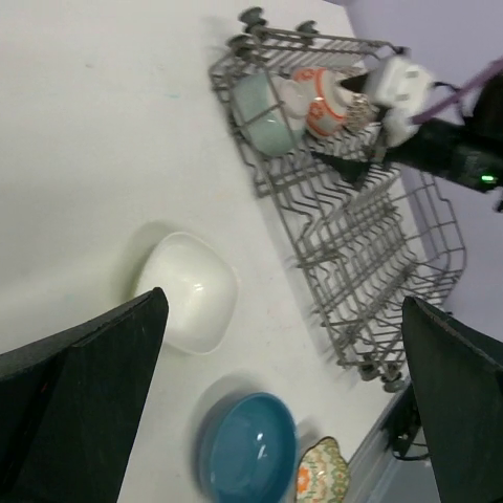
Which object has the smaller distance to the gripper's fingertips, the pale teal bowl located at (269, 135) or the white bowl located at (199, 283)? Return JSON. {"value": "white bowl"}
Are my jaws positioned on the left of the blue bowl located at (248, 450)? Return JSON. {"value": false}
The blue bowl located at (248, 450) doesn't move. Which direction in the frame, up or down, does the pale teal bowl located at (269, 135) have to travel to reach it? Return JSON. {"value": "down"}
